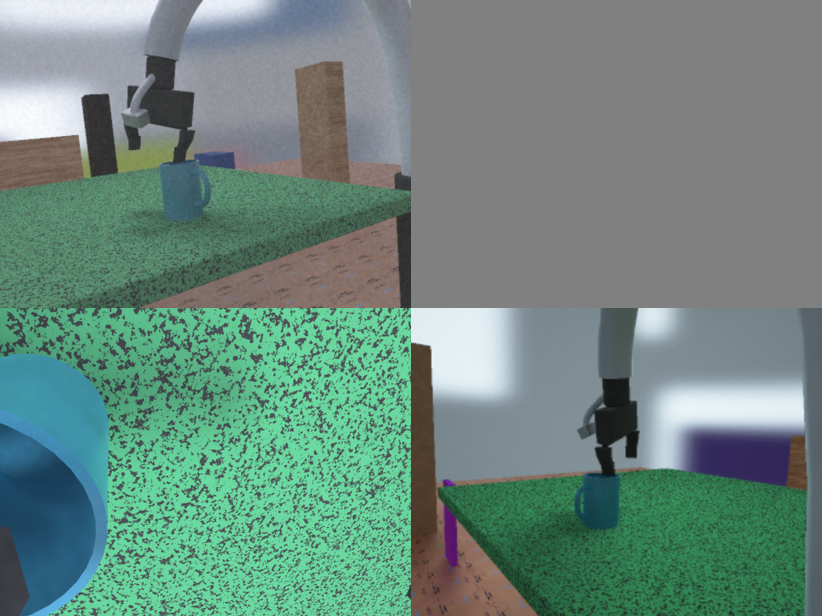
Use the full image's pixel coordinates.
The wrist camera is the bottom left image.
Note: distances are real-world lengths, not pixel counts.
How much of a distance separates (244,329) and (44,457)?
0.126 meters

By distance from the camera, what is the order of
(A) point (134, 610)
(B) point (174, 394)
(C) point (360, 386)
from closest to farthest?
(B) point (174, 394)
(C) point (360, 386)
(A) point (134, 610)

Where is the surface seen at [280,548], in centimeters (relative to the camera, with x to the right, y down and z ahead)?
(5.9, 6.8, 23.8)

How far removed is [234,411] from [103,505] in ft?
0.388

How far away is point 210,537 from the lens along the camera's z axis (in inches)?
8.41

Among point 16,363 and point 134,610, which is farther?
point 134,610

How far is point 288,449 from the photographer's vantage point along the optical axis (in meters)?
0.201

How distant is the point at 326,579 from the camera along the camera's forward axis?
271 millimetres

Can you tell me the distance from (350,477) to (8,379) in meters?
0.222

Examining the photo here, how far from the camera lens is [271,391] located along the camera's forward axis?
18.0cm

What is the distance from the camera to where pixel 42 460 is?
0.504 ft

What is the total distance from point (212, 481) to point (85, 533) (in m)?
0.105

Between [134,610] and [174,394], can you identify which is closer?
[174,394]

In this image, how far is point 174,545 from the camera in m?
0.207

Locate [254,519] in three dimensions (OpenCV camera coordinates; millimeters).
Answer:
(35, 42, 218)

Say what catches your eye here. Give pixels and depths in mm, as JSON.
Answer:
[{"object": "mug", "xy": [27, 471], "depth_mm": 154}]

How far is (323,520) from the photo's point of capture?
0.239 meters

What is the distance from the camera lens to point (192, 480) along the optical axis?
190 mm
